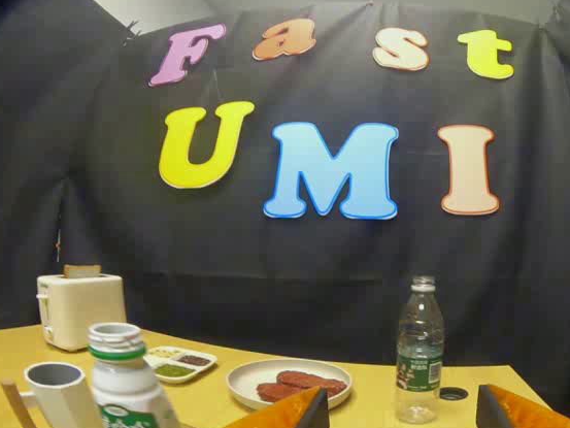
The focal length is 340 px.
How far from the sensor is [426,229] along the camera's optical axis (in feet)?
2.491

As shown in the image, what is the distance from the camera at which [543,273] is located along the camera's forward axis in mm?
625

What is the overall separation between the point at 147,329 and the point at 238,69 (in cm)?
95.1

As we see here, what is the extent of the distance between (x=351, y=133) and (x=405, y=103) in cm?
17.4

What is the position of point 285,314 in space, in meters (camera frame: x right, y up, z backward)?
(-0.010, -0.285, -0.827)

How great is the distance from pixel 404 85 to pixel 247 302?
78.9 centimetres

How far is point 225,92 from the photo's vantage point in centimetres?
101.1

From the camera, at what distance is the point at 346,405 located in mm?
417

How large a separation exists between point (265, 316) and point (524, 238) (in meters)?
0.704

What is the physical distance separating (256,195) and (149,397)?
2.440 ft

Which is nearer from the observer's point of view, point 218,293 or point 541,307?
point 541,307

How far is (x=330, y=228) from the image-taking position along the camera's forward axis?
82.9 cm

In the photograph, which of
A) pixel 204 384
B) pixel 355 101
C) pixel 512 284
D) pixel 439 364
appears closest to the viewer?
pixel 439 364

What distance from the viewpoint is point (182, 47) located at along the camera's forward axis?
44.48 inches

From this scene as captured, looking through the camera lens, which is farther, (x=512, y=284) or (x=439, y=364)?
(x=512, y=284)

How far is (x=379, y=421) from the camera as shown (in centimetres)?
35.8

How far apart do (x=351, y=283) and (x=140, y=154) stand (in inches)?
33.15

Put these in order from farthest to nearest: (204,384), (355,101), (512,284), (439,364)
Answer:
1. (355,101)
2. (512,284)
3. (204,384)
4. (439,364)

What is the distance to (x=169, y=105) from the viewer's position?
3.529 ft

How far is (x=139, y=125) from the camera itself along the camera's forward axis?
110.1 cm

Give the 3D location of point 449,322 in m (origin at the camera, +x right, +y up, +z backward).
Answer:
(0.386, -0.299, -0.700)

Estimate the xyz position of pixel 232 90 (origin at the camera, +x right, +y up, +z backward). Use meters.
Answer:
(-0.195, 0.441, -1.004)

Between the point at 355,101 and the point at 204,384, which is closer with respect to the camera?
the point at 204,384
